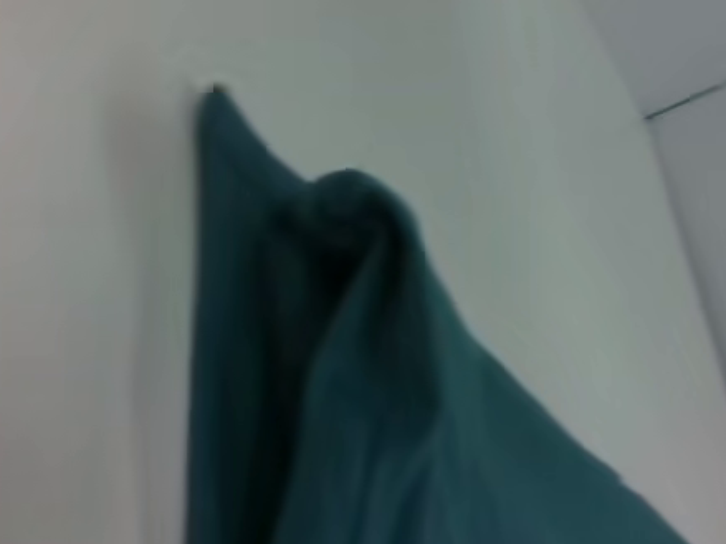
Q: What's nearer the camera in this picture, pixel (439, 245) or pixel (644, 119)?
A: Pixel (439, 245).
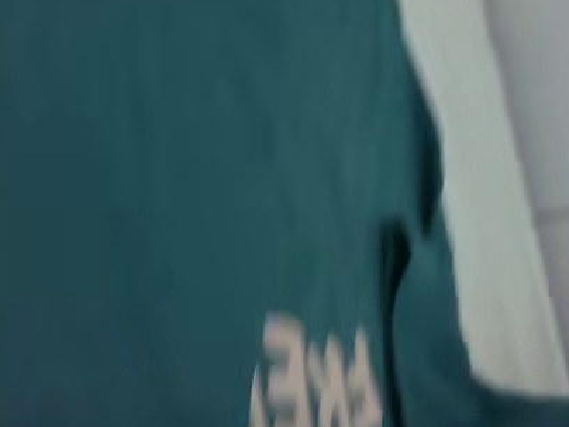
Q: What's nearer the camera in this picture, pixel (217, 200) or pixel (14, 413)?
A: Pixel (14, 413).
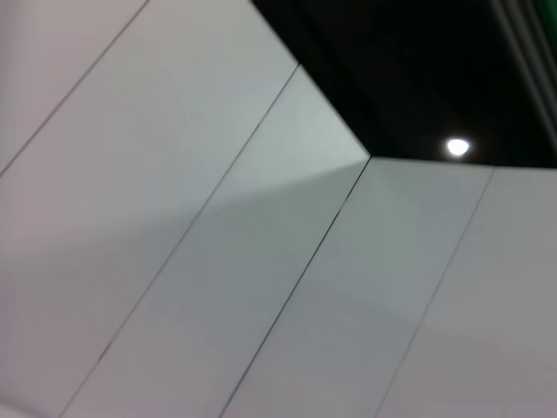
Q: What's nearer the camera in this picture, pixel (540, 291) or pixel (338, 82)?
A: Pixel (540, 291).
